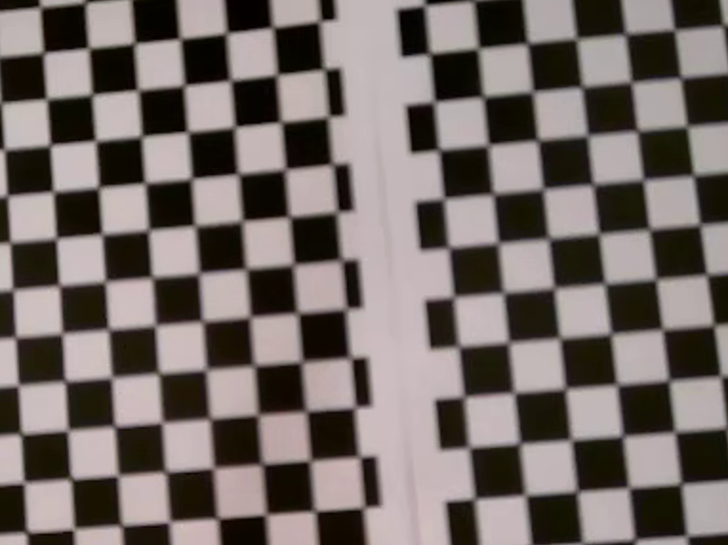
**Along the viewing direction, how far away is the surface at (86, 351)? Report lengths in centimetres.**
8.7 centimetres.

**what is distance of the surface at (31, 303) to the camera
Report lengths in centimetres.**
8.7 centimetres.

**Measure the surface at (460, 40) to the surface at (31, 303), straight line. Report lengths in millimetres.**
69 millimetres.

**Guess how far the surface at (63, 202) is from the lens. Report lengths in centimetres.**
8.8 centimetres.

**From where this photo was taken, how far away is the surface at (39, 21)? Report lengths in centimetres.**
8.9 centimetres.

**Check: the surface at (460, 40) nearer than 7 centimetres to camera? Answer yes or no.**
No.

